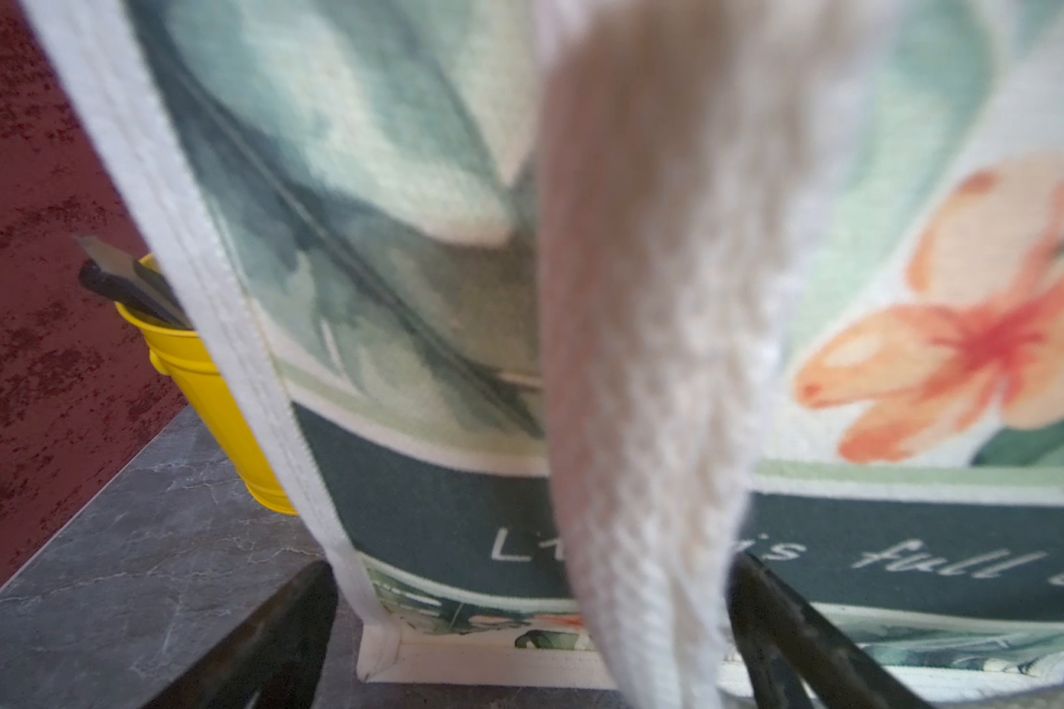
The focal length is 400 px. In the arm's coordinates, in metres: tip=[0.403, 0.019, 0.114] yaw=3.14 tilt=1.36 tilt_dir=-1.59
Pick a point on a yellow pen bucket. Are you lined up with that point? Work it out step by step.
Yellow pen bucket: at (178, 355)
Where the gripper would land if lowered vertically: (515, 698)
Offset right in the picture ≈ -0.130 m
Offset up in the picture ≈ 0.072 m
Picture right, in the arm's axes = (cos(yaw), sin(yaw)) = (cos(3.14), sin(3.14)) = (-1.000, 0.002)
Picture up, in the arm's axes = (-sin(yaw), cos(yaw)) = (-0.002, -1.000)
Move = offset right × picture right + offset up × picture up = -0.130 × (-1.000, 0.002) + 0.072 × (-0.002, -1.000) = (0.130, -0.072) m
Goal = tip + move = (0.403, 0.019) + (0.130, -0.072) = (0.533, -0.053) m
Length of the move = √(0.130² + (-0.072)²) = 0.149 m
Lined up (within 0.02 m)? 0.149 ≥ 0.02, so no
